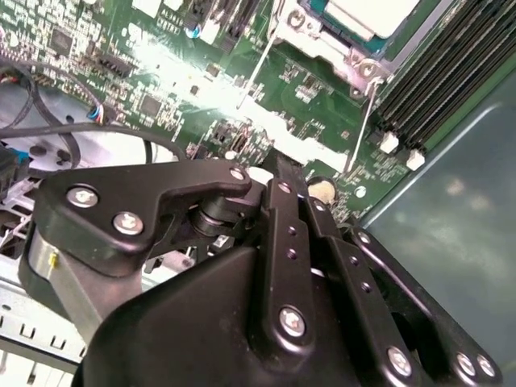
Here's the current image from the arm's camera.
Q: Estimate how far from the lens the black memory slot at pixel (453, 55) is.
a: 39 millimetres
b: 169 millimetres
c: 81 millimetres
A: b: 169 millimetres
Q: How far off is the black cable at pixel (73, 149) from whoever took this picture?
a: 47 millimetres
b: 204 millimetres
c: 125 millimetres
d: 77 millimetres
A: b: 204 millimetres
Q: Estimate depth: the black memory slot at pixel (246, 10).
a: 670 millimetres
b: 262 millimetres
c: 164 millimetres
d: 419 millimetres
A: c: 164 millimetres
